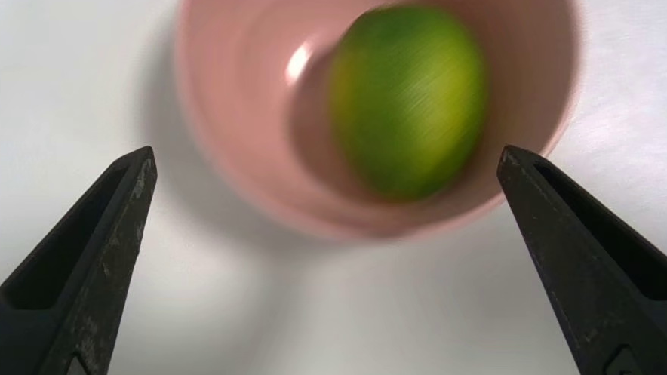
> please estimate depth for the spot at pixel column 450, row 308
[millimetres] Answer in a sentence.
The spot at pixel column 450, row 308 has a depth from the camera of 242mm.
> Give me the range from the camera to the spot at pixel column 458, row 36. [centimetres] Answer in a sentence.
Relative to the camera, the spot at pixel column 458, row 36 sits at a depth of 20.0cm.
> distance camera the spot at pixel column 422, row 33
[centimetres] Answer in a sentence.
The distance from the camera to the spot at pixel column 422, row 33 is 19.3cm.
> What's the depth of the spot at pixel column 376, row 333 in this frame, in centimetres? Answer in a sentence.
The camera sees the spot at pixel column 376, row 333 at a depth of 24.2cm.
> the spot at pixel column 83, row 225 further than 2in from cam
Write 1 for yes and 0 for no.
1
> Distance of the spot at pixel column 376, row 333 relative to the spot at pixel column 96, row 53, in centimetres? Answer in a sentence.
The real-world distance between the spot at pixel column 96, row 53 and the spot at pixel column 376, row 333 is approximately 21.1cm.
